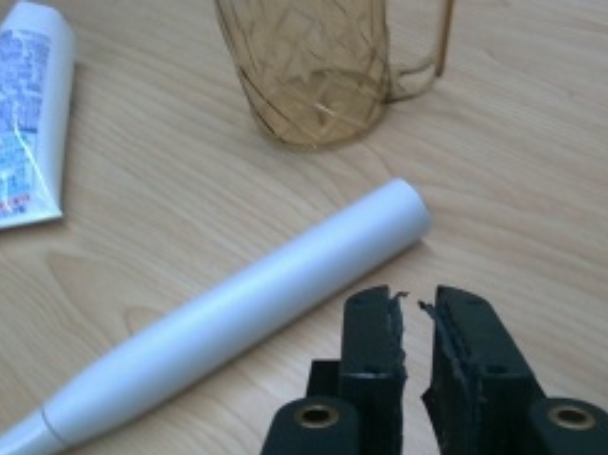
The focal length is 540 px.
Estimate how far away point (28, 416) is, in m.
0.176
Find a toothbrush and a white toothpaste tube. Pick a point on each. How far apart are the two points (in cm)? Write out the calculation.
Toothbrush: at (203, 335), depth: about 18.5 cm
White toothpaste tube: at (6, 179), depth: about 24.8 cm
Gap across the image: about 13.1 cm
Depth gap = 24.8 - 18.5 = 6.3 cm
Straight-line distance = sqrt(gap across the image^2 + depth gap^2) = sqrt(13.1^2 + 6.3^2) = 14.5 cm
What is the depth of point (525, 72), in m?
0.281
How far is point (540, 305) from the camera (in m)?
0.197
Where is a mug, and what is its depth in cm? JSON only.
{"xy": [322, 80], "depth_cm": 23.3}
